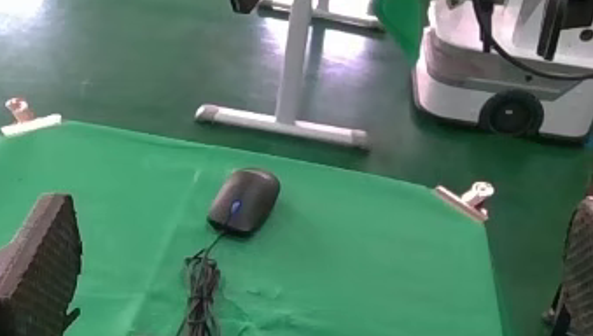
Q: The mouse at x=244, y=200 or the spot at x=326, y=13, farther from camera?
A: the spot at x=326, y=13
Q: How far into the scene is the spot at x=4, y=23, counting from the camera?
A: 2.80 m
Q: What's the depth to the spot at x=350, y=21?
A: 3.22 m
